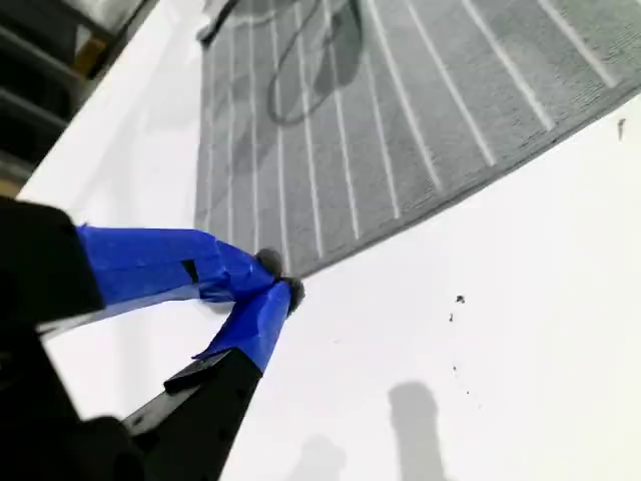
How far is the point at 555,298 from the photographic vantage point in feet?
0.515

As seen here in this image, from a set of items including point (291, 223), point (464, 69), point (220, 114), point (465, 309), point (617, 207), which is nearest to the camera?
point (617, 207)

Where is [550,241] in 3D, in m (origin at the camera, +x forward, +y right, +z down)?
(0.162, 0.081, 0.000)

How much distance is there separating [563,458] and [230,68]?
314mm

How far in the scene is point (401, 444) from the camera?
17.9 centimetres

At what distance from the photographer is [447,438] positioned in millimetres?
168

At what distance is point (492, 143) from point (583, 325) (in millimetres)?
78

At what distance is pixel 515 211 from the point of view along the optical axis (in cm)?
17.3

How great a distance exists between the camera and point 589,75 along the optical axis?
16.4 centimetres

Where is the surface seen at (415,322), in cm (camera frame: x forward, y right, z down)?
(18.8, 3.8, 3.4)

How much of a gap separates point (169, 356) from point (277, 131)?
0.158m

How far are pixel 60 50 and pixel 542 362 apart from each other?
2051 millimetres

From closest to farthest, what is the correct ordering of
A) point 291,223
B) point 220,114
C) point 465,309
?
point 465,309 → point 291,223 → point 220,114

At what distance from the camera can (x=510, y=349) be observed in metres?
0.163

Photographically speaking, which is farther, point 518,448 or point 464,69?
point 464,69

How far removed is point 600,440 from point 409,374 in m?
0.068

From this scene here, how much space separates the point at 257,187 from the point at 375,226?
95 mm

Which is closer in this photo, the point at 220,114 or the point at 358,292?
the point at 358,292

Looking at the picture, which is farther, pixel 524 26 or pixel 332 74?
pixel 332 74

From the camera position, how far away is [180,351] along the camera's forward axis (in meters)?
0.283

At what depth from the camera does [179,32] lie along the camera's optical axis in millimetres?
415

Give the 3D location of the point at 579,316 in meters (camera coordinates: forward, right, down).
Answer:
(0.151, 0.085, 0.025)

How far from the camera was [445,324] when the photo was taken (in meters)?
0.180
